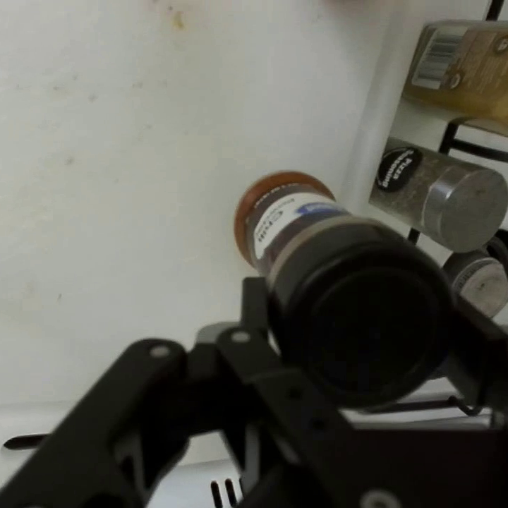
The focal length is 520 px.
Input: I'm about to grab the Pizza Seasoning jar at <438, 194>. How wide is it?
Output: 1.7 inches.
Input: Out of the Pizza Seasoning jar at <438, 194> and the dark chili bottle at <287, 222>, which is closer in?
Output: The dark chili bottle.
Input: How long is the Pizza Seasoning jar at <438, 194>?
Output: 2.7 inches.
